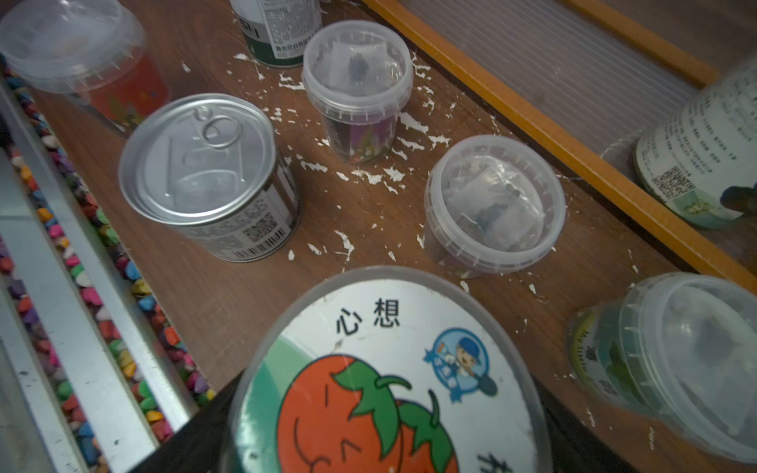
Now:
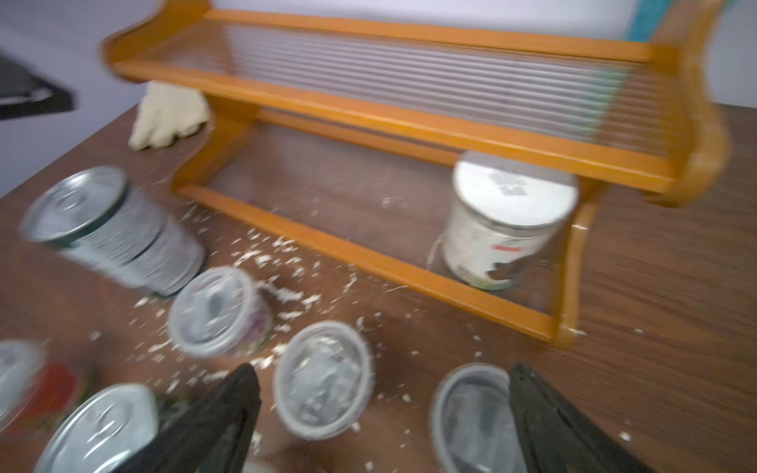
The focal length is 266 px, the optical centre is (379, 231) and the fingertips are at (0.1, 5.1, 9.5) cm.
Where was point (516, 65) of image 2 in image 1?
out of view
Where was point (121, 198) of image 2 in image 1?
out of view
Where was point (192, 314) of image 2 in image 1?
[331, 62]
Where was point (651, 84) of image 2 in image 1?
out of view
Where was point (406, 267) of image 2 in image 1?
[581, 148]
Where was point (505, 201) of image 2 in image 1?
out of view
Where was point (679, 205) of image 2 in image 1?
out of view
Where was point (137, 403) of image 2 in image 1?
[252, 126]
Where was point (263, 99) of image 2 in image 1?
out of view
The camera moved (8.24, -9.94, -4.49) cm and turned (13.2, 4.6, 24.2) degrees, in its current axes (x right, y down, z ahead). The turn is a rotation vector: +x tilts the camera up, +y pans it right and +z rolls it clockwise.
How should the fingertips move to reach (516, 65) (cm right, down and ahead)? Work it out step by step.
Match in image 1: out of view, so can't triangulate
Depth by eye ≈ 21.5 cm
Right of the camera ≈ 11.1 cm
Down from the camera ≈ -12.5 cm
From the fingertips = (right, down, depth) - fingertips = (11.1, -12.5, 21.5) - (0.1, 5.1, 9.5) = (11.0, -17.6, 12.0) cm
Would closing now pinch that exact spot? no
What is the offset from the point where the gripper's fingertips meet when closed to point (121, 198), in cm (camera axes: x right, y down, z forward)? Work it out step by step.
Match in image 1: out of view, so can't triangulate
Depth by eye ≈ 22.2 cm
Right of the camera ≈ -21.7 cm
Down from the camera ≈ -2.5 cm
From the fingertips = (right, down, depth) - fingertips = (-21.7, -2.5, 22.2) - (0.1, 5.1, 9.5) = (-21.8, -7.6, 12.7) cm
Would closing now pinch that exact spot? no
